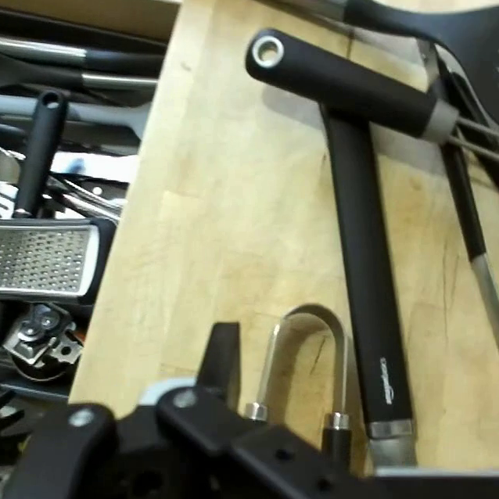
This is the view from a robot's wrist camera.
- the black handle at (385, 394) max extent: 0.184 m
